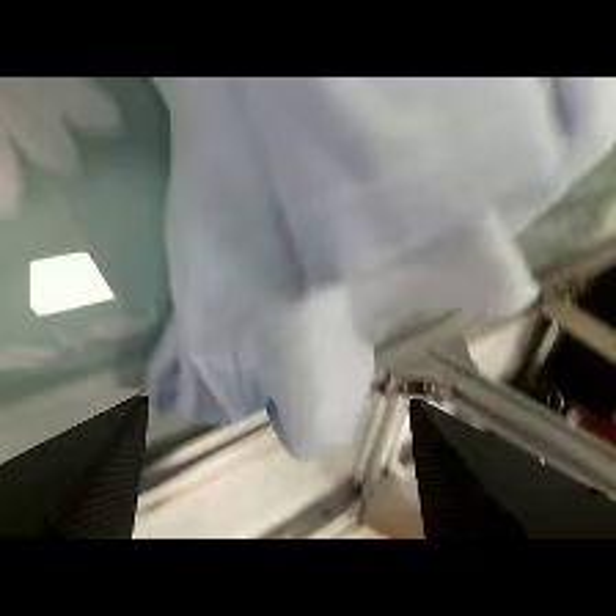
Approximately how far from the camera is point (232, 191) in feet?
0.761

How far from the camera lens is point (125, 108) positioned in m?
0.200

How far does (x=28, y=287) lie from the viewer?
20.2 cm

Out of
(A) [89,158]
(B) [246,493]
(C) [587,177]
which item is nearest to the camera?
(A) [89,158]

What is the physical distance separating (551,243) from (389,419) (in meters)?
0.205

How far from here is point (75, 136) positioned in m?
0.193

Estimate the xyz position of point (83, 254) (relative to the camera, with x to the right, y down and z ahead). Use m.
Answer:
(-0.065, -0.021, 0.211)

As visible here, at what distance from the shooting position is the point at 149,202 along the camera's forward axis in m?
0.221

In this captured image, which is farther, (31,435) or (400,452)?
(400,452)

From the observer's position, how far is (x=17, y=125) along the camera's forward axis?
18.0 cm

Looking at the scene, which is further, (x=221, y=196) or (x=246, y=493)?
(x=246, y=493)

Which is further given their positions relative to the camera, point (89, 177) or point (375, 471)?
point (375, 471)

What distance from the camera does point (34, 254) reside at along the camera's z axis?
19.8 cm

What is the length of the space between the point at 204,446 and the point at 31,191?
0.510 ft

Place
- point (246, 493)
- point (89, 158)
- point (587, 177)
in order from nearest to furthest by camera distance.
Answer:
point (89, 158)
point (246, 493)
point (587, 177)

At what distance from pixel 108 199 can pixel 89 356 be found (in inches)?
2.25

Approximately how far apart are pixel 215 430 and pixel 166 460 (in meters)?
0.027

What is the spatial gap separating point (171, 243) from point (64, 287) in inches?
1.62

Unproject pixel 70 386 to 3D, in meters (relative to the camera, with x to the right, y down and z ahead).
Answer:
(-0.076, 0.024, 0.231)

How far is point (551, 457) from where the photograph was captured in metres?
0.351

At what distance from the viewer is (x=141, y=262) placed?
229 millimetres

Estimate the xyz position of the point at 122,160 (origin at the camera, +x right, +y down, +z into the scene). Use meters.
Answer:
(-0.051, -0.049, 0.206)

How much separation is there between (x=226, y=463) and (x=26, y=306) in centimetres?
15.2
